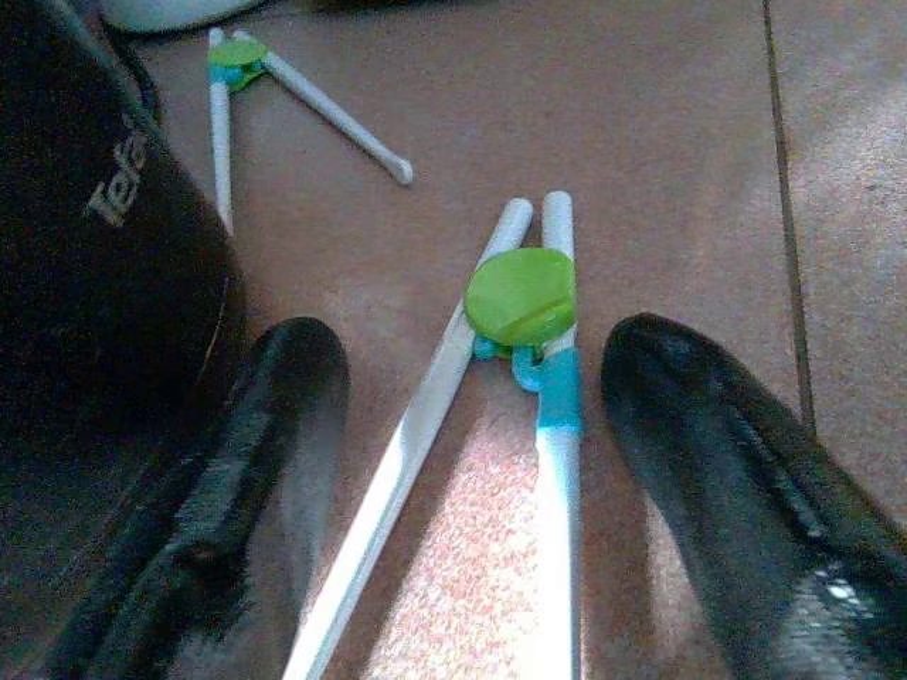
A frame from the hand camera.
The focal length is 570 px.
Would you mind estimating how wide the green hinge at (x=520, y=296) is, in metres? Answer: Maybe 0.021m.
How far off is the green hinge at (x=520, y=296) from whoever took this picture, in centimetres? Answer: It's about 10.7cm away.
